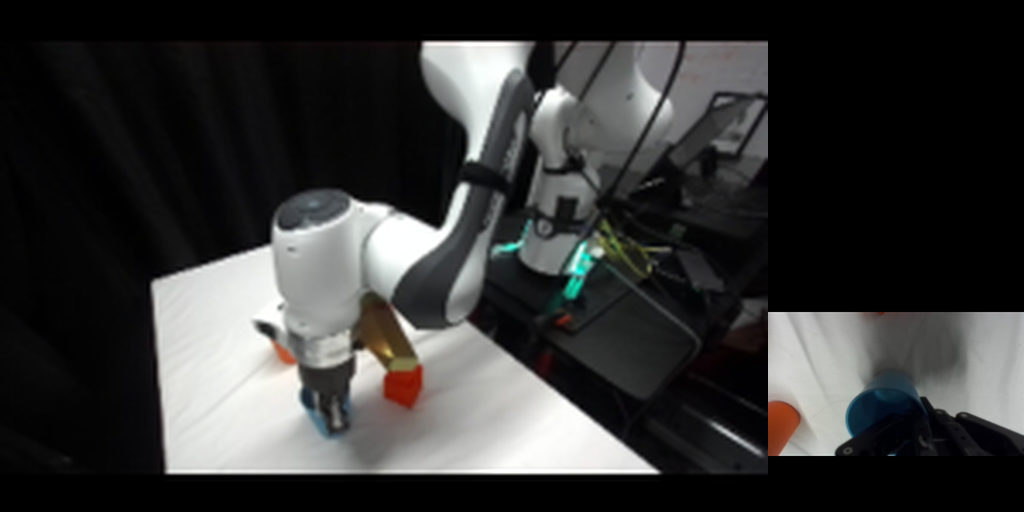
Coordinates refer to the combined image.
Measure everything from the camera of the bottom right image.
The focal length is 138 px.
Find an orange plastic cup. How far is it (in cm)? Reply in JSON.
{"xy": [781, 426], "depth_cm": 18.4}
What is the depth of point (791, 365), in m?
0.191
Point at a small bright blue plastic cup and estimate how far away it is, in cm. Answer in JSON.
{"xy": [882, 406], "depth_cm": 19.5}
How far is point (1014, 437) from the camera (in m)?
0.089
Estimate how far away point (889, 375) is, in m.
0.162
